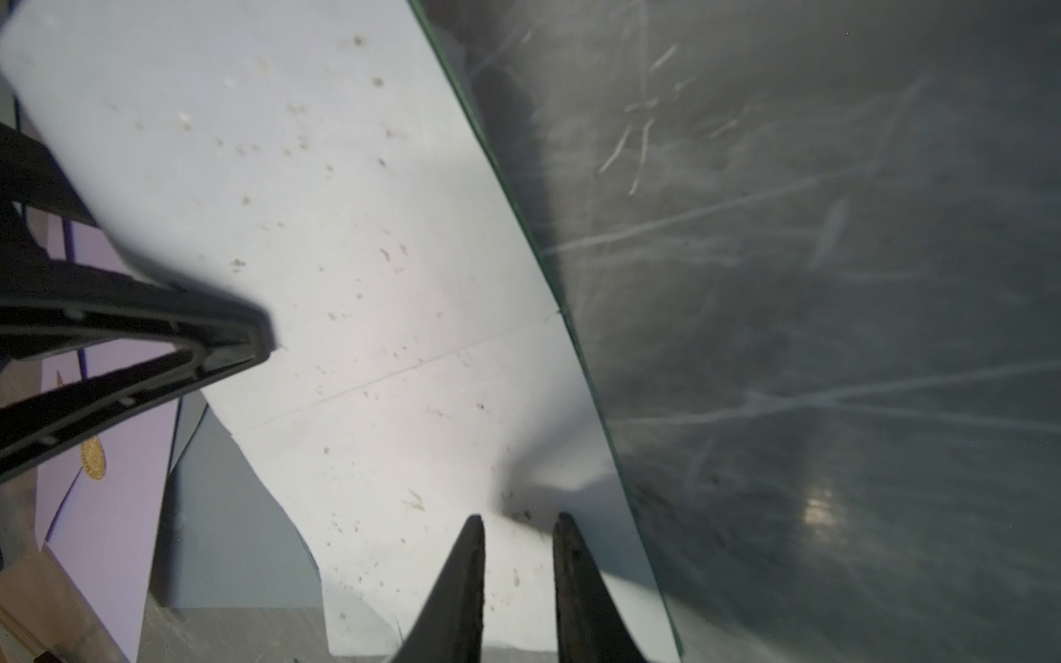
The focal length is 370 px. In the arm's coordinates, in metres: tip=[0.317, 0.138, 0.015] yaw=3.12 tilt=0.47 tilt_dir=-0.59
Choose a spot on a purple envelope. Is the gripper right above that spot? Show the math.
Purple envelope: pixel (97, 516)
Going straight down, the gripper lands at: (531, 518)
Offset right in the picture ≈ -0.235 m
Offset up in the picture ≈ -0.064 m
Picture right, in the arm's axes = (cos(yaw), sin(yaw)) = (cos(3.12), sin(3.12)) = (-1.000, 0.022)
Picture up, in the arm's axes = (-sin(yaw), cos(yaw)) = (-0.022, -1.000)
Move = offset right * picture right + offset up * picture up = -0.235 * (-1.000, 0.022) + (-0.064) * (-0.022, -1.000) = (0.236, 0.059) m
Target = tip + move = (0.317, 0.138) + (0.236, 0.059) = (0.553, 0.197) m
Distance to move = sqrt(0.236^2 + 0.059^2) = 0.243 m
Lined up (within 0.02 m)? 0.243 >= 0.02, so no
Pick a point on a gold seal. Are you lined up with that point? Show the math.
Gold seal: pixel (94, 463)
Going straight down, the gripper lands at: (531, 518)
Offset right in the picture ≈ -0.228 m
Offset up in the picture ≈ -0.035 m (measured in the arm's xy plane; from this camera angle, the point appears above the landing spot)
Picture right, in the arm's axes = (cos(yaw), sin(yaw)) = (cos(3.12), sin(3.12)) = (-1.000, 0.022)
Picture up, in the arm's axes = (-sin(yaw), cos(yaw)) = (-0.022, -1.000)
Move = offset right * picture right + offset up * picture up = -0.228 * (-1.000, 0.022) + (-0.035) * (-0.022, -1.000) = (0.229, 0.030) m
Target = tip + move = (0.317, 0.138) + (0.229, 0.030) = (0.546, 0.168) m
Distance to move = sqrt(0.229^2 + 0.030^2) = 0.231 m
Lined up (within 0.02 m)? 0.231 >= 0.02, so no
